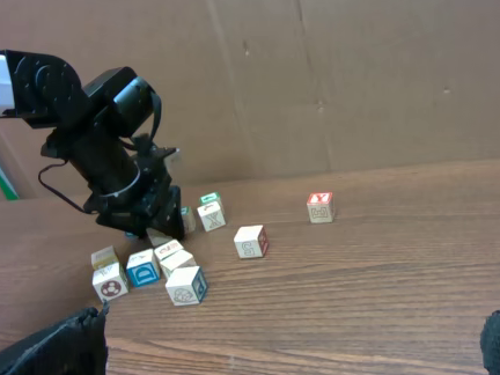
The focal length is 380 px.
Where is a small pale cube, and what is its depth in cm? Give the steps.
Location: (186, 286)
Edges: (167, 288), (206, 283)
Size in pixels = √((206 - 167)² + (288 - 283)²) = 39 px
Real size ≈ 4.1 cm
Distance = focal length · real size / size in pixels = 380 · 4.1 / 39 = 39.9 cm
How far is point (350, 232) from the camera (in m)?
0.472
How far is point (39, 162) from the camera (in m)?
0.906
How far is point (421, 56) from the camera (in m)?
0.534
